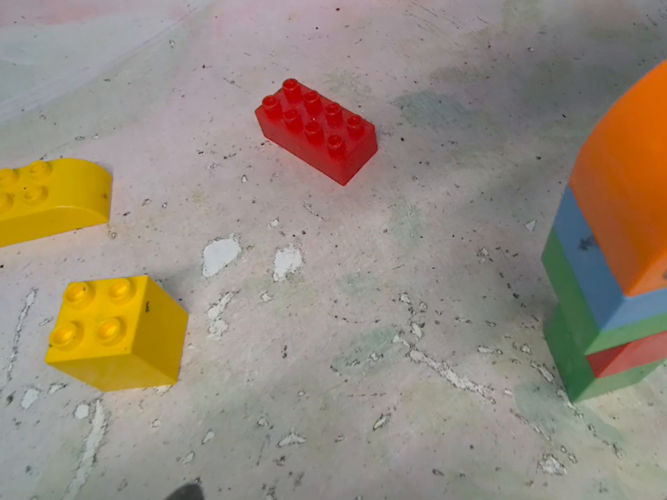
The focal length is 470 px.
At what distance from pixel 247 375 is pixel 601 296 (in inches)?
6.42

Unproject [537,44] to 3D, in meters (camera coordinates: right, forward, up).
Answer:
(0.140, 0.291, 0.132)

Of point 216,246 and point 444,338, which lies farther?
point 216,246

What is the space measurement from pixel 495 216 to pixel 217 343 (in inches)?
5.82

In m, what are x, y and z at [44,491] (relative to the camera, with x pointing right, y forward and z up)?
(-0.110, 0.221, -0.088)

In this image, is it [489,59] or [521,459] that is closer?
[521,459]

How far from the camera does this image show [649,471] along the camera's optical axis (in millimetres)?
170

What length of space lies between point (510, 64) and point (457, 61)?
3.5cm

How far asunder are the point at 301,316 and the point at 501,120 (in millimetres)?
157

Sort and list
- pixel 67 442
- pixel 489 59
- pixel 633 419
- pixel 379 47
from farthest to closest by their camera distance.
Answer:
pixel 379 47 > pixel 489 59 > pixel 67 442 > pixel 633 419

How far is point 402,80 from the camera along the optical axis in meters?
0.30

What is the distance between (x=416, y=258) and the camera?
0.23 m

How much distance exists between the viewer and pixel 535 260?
22.1 centimetres

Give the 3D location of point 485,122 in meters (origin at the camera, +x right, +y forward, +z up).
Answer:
(0.093, 0.267, 0.072)

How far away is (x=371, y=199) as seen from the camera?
0.26m

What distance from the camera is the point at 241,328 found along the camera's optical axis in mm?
237

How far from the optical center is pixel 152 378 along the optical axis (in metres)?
0.22

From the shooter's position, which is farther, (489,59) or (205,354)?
(489,59)

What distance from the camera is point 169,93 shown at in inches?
12.81

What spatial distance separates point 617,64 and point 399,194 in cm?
17.4

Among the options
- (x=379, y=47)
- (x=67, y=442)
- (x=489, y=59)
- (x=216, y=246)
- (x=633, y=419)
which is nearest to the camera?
(x=633, y=419)

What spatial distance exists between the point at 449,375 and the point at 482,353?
0.70 inches

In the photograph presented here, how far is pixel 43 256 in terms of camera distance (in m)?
0.28
